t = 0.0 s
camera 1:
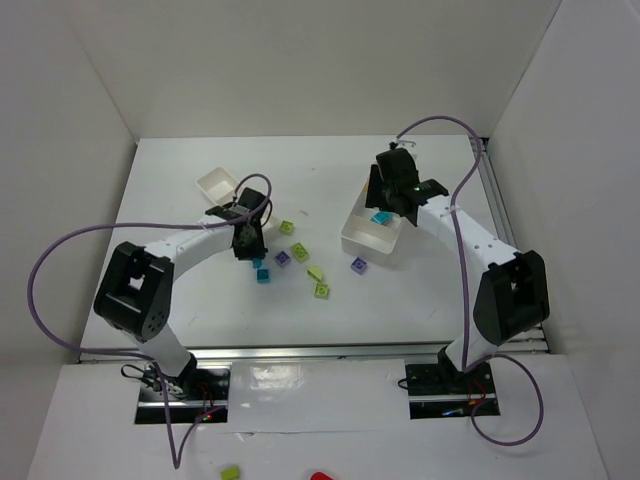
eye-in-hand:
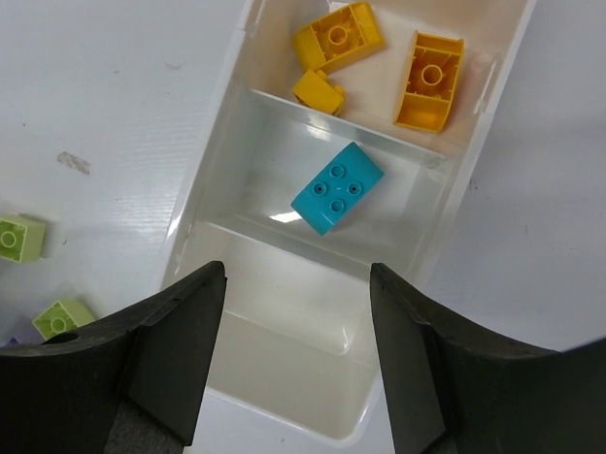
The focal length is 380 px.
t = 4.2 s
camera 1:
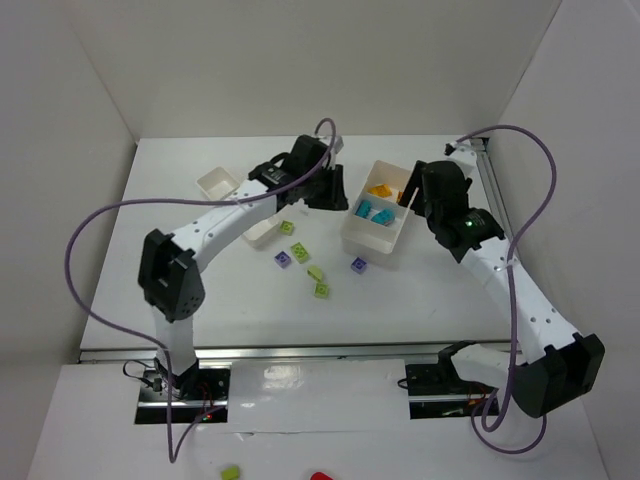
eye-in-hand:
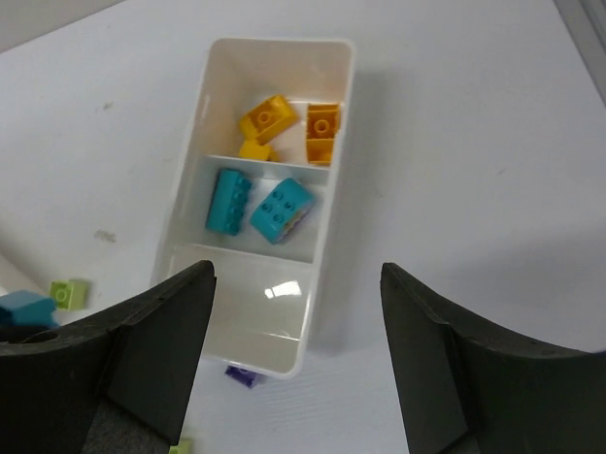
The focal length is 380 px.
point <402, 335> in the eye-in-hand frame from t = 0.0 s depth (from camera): 95 mm
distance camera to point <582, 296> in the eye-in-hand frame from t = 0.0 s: 279 mm
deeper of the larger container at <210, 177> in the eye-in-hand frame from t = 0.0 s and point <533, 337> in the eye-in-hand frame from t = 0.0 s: point <533, 337> in the eye-in-hand frame from t = 0.0 s
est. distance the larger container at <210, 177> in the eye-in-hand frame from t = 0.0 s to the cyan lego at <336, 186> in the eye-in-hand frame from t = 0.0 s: 80 mm
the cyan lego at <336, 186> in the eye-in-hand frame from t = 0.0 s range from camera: 249 mm
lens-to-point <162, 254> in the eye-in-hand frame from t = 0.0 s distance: 218 mm
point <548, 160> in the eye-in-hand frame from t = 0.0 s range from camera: 274 mm
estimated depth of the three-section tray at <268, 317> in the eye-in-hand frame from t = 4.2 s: 391 mm
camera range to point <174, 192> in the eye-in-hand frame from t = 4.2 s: 337 mm
